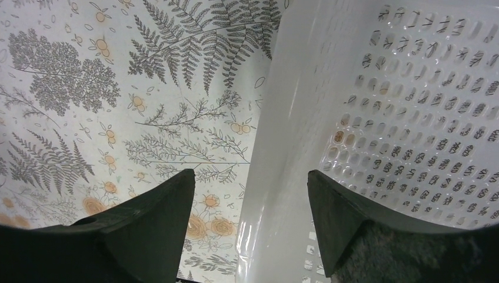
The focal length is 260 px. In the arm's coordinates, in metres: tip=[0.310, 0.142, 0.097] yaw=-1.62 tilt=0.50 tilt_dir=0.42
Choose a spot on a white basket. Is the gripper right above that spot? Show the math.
White basket: pixel (380, 111)
Where the gripper would land: (276, 123)
Gap right in the image ≈ 0.084 m
Gap up in the image ≈ 0.016 m
Image right, in the arm's axes = (cos(yaw), sin(yaw)) = (cos(-1.62), sin(-1.62)) = (-0.049, -0.999)
Image up, in the arm's axes = (-sin(yaw), cos(yaw)) = (0.999, -0.049)
Move = gap right × image right + gap up × image up = 0.084 × (-0.049, -0.999) + 0.016 × (0.999, -0.049) = (0.012, -0.085) m
Goal = tip + move = (0.310, 0.142) + (0.012, -0.085) = (0.322, 0.057) m
Distance to move = √(0.012² + (-0.085)²) = 0.086 m
Lined up (within 0.02 m)? 0.086 ≥ 0.02, so no
